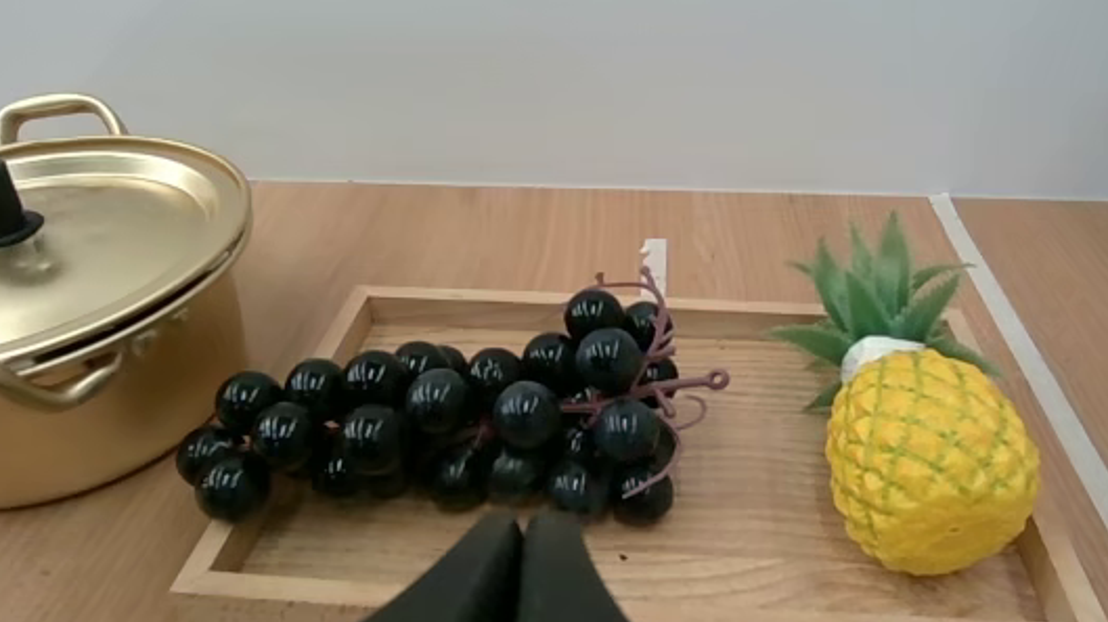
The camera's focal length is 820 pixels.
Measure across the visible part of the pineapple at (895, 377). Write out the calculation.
Real span ≈ 10.6 cm
Edges: (850, 264), (970, 563)
Span in pixels = √((970 - 850)² + (563 - 264)²) = 322 px
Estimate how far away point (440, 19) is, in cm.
43.3
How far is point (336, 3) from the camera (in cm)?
43.1
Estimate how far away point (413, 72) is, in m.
0.451
